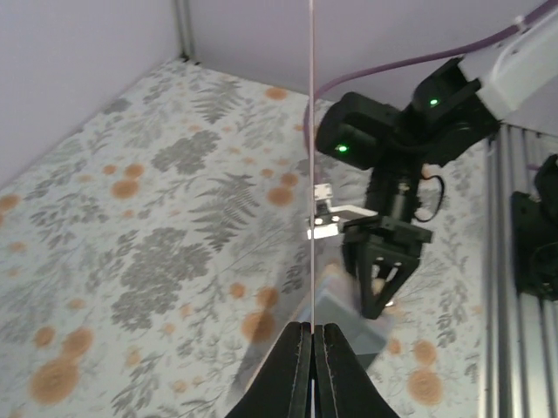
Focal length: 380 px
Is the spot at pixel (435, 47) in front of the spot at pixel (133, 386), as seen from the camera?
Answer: No
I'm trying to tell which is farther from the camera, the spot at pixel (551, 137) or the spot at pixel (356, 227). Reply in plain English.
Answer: The spot at pixel (551, 137) sits farther back.
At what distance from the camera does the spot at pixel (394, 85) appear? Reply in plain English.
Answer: The camera is 78 cm from the spot at pixel (394, 85).
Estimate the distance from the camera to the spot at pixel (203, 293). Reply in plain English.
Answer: That's 48 cm.
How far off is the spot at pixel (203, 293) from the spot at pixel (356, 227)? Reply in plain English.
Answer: Best guess: 22 cm.
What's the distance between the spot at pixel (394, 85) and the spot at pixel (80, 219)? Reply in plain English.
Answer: Looks like 64 cm.
